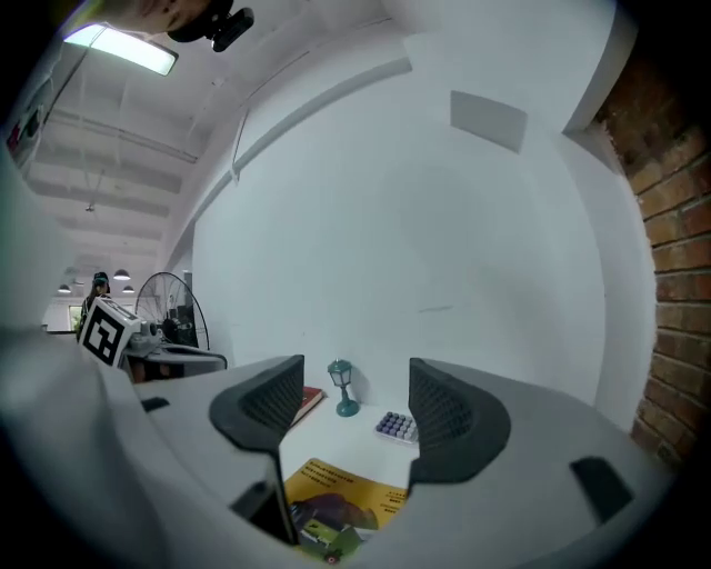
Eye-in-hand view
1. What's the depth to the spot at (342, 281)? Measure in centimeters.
Approx. 55.3 cm
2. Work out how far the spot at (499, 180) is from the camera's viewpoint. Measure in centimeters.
Approx. 35.1 cm
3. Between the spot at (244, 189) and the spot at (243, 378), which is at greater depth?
The spot at (244, 189)
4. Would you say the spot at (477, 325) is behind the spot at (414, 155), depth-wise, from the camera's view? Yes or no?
No
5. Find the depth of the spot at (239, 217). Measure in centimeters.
Approx. 89.7 cm
